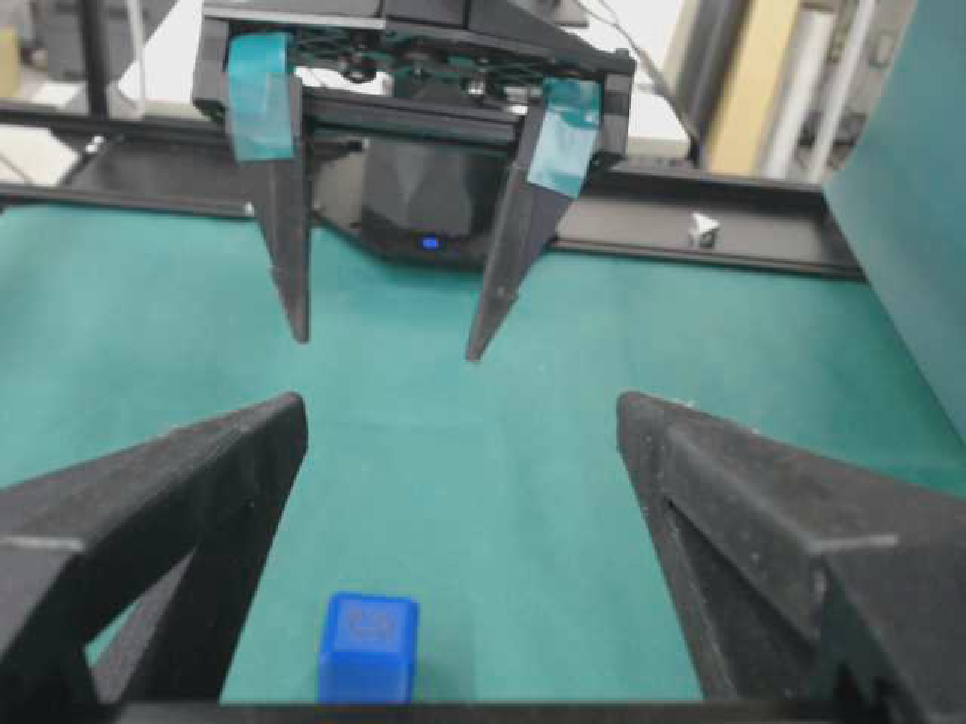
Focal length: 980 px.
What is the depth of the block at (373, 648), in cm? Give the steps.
Physical span ≈ 3.9 cm
Edge pixels: (321, 646), (416, 651)
Span in the image = √((416 − 321)² + (651 − 646)²) = 95 px
Depth = focal length × physical span / span in the image = 980 × 3.9 / 95 = 40.2 cm
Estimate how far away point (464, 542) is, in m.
0.519
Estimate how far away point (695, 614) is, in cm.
12.5
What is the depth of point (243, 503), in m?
0.128
